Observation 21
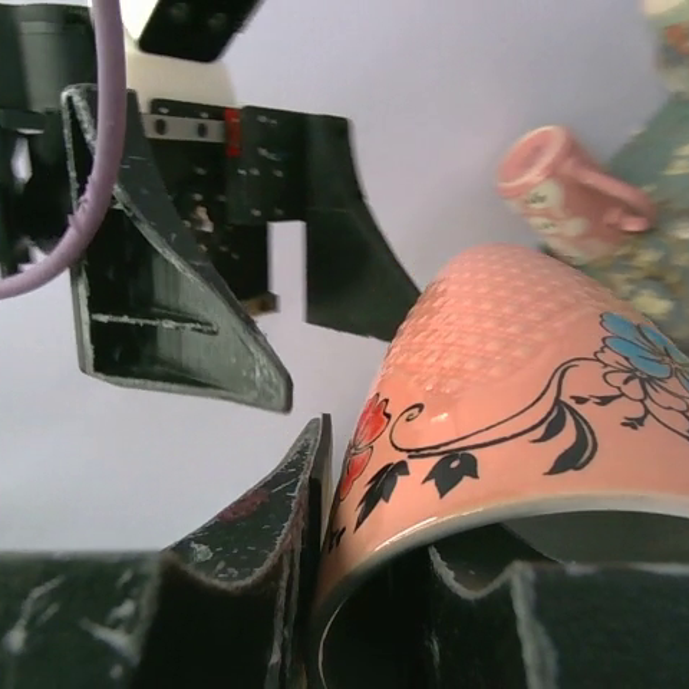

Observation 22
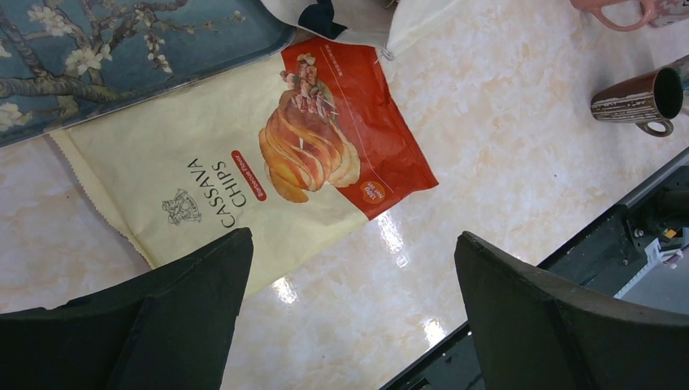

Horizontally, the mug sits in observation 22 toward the right.
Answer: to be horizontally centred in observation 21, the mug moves left.
